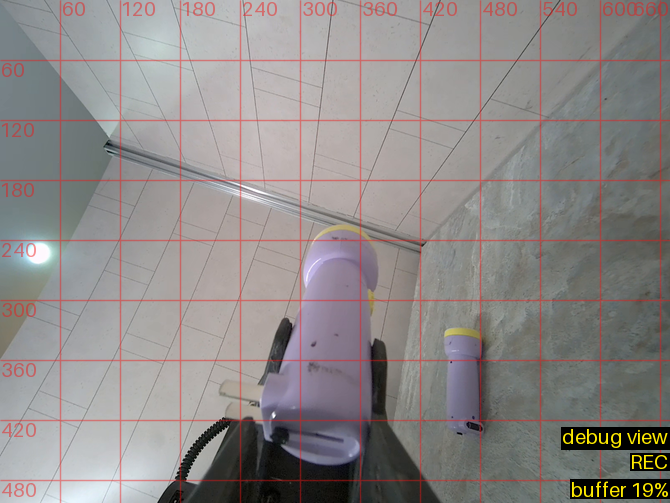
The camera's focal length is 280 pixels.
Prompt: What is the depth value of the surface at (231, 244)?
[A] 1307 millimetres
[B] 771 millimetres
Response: [B]

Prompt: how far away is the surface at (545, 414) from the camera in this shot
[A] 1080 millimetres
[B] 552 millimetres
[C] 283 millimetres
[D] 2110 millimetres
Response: [C]

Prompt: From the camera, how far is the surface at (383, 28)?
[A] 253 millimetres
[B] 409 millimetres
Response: [B]

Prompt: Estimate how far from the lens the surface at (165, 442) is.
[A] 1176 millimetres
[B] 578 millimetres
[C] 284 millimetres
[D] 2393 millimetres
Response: [B]

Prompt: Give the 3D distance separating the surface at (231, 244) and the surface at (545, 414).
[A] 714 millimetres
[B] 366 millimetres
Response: [A]

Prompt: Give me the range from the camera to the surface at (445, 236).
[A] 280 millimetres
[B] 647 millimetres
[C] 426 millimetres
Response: [B]

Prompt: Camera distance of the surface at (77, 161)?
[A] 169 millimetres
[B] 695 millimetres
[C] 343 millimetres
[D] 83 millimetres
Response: [B]

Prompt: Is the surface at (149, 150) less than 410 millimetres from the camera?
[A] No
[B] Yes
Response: [A]

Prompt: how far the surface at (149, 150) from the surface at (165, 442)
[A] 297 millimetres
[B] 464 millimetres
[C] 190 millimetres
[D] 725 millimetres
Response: [D]

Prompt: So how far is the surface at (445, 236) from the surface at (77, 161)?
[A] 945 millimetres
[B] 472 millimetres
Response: [A]

